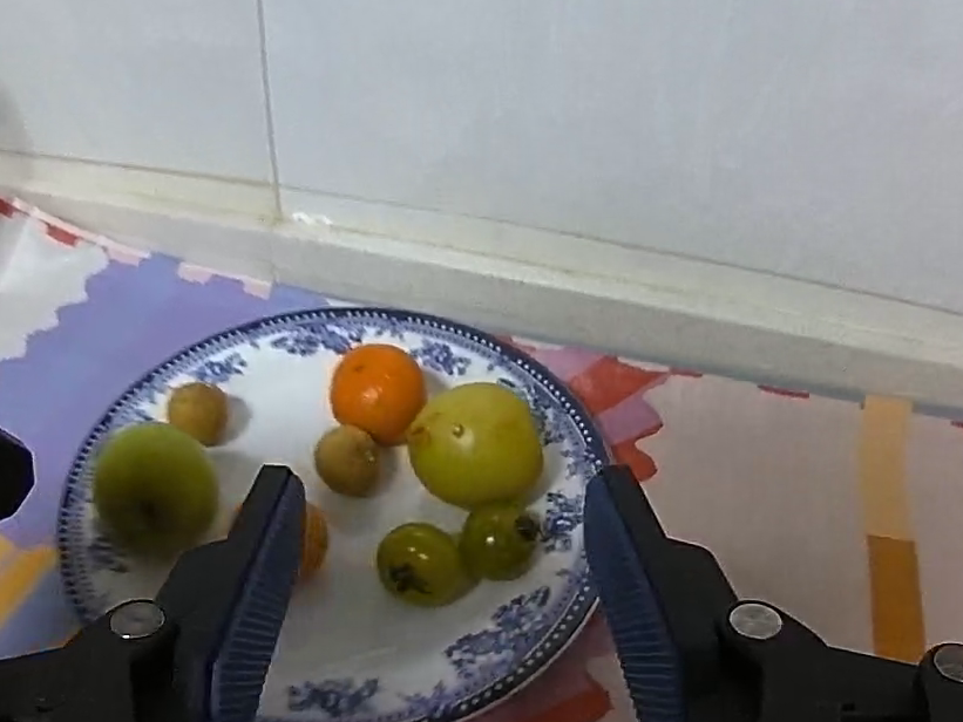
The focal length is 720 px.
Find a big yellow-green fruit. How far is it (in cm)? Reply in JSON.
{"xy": [476, 445], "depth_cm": 24.6}
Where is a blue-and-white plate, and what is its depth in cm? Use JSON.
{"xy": [365, 668], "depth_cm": 20.7}
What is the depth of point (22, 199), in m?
0.424
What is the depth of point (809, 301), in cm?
30.1
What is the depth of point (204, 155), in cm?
37.7
